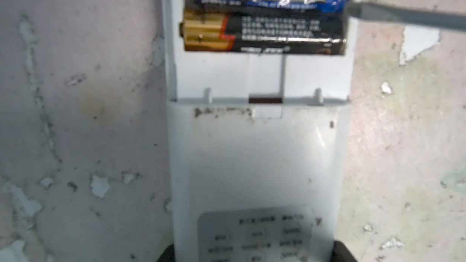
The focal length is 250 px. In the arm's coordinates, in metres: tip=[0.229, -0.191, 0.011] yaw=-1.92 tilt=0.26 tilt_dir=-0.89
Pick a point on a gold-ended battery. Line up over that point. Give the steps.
Gold-ended battery: at (270, 32)
Going straight down, the gripper lands at: (250, 254)
Offset right in the image ~ 0.003 m
Offset up in the image ~ 0.073 m
Image right, in the arm's axes = (cos(yaw), sin(yaw)) = (cos(-1.92), sin(-1.92)) = (-0.342, -0.940)
Image up, in the arm's axes = (-sin(yaw), cos(yaw)) = (0.940, -0.342)
Move = offset right * image right + offset up * image up = 0.003 * (-0.342, -0.940) + 0.073 * (0.940, -0.342) = (0.068, -0.028) m
Goal = tip + move = (0.229, -0.191) + (0.068, -0.028) = (0.297, -0.219) m
Length of the move = sqrt(0.068**2 + (-0.028)**2) = 0.074 m
Already lined up (within 0.02 m)? 0.074 >= 0.02, so no
